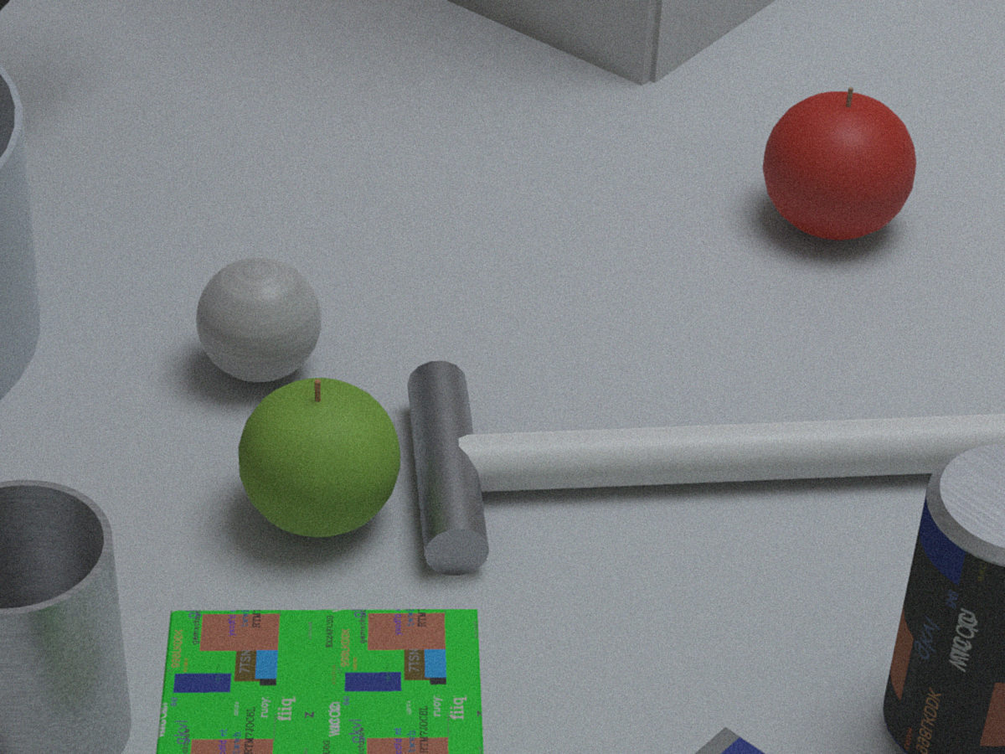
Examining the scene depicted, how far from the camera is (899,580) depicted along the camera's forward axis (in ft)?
3.115

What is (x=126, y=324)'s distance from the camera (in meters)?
1.066

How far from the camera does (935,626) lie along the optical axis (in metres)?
0.824

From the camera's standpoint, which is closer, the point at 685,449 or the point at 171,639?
the point at 171,639

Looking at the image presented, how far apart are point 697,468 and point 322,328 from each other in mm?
202

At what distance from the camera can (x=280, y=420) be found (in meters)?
0.925

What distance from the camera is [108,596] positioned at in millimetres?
813

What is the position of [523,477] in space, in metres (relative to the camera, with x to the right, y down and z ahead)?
(0.009, 0.043, 0.969)

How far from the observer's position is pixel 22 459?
0.990 meters

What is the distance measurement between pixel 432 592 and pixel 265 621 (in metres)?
0.243

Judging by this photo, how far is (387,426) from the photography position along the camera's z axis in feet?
3.081

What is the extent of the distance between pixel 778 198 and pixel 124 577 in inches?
15.15

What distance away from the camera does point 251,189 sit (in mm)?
1155

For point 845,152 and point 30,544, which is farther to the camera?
point 845,152

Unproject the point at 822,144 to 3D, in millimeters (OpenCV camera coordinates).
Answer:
(155, -113, 1093)

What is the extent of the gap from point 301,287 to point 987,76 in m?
0.459

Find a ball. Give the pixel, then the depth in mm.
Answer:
(259, 319), 998 mm

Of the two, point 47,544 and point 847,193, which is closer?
point 47,544
